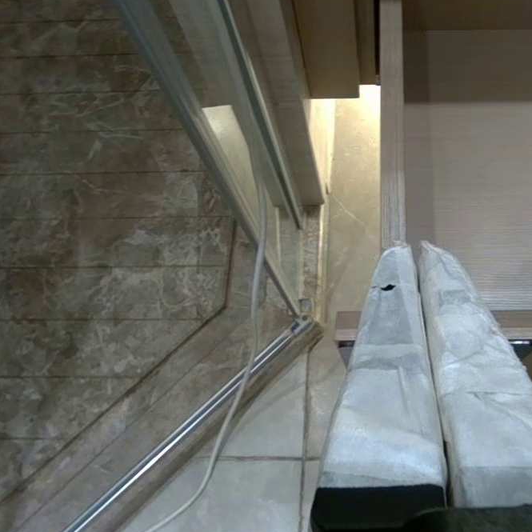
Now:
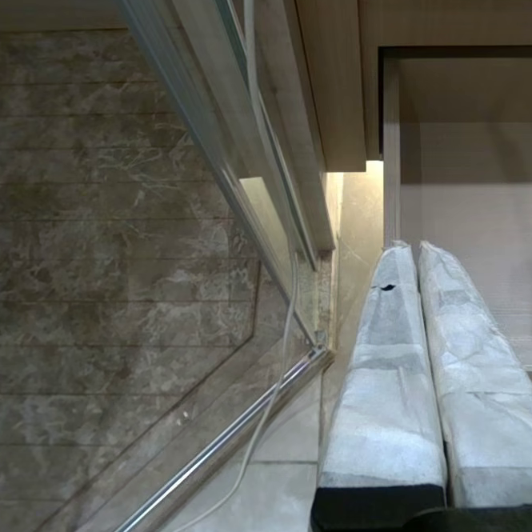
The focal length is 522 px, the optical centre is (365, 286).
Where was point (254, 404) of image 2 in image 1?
[225, 387]
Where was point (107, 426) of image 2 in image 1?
[47, 415]
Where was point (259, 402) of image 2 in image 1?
[230, 384]
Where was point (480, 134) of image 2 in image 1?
[501, 43]
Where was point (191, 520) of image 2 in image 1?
[147, 529]
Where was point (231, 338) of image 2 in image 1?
[199, 310]
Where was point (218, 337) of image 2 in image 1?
[183, 308]
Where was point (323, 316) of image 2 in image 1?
[309, 282]
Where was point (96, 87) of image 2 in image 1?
[49, 26]
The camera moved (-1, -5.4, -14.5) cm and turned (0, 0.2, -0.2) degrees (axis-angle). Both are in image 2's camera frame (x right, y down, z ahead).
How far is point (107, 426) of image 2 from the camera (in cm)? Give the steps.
In image 1: (47, 415)
Lens distortion: small
Corrected for the turn = (47, 415) rotated by (0, -0.2, 0.2) degrees = (44, 414)
Parallax in x = 44 - 107 = -63 px
Pixels from centre = 44 - 365 = -321 px
Depth = (focal length * move right - pixels from centre * move ahead) / parallax = (522 * (-1) - (-321) * (-14.5)) / (-63) = (-522 - 4654.5) / (-63) = -5176.5 / (-63) = 82.2 cm
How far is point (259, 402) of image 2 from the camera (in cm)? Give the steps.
In image 1: (230, 384)
Lens distortion: small
Corrected for the turn = (230, 384) rotated by (0, -0.2, 0.2) degrees = (228, 384)
Parallax in x = 228 - 259 = -31 px
Pixels from centre = 228 - 365 = -137 px
Depth = (focal length * move right - pixels from centre * move ahead) / parallax = (522 * (-1) - (-137) * (-14.5)) / (-31) = (-522 - 1986.5) / (-31) = -2508.5 / (-31) = 80.9 cm
